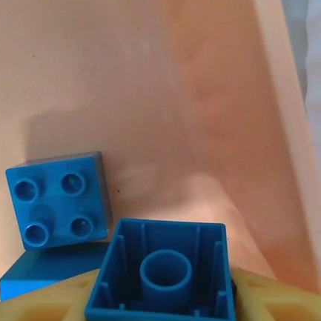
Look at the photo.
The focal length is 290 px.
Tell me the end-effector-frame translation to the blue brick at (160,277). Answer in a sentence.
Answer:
The fingertips will meet the blue brick at (160,277) after a gripper-frame move of 0.3 cm left, 0.6 cm up and 0.3 cm back.
